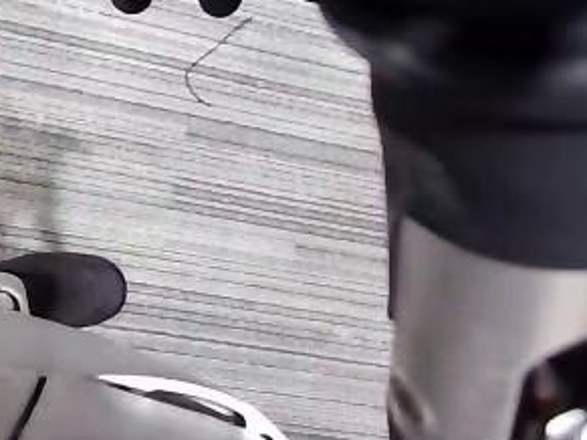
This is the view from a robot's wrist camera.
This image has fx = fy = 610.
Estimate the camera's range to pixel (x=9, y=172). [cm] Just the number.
51.7
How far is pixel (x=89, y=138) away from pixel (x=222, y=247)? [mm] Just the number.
164
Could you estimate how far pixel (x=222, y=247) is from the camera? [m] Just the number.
0.590
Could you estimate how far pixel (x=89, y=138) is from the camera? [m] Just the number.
0.545
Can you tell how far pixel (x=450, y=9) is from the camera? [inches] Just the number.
2.4
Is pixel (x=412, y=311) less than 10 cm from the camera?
Yep.
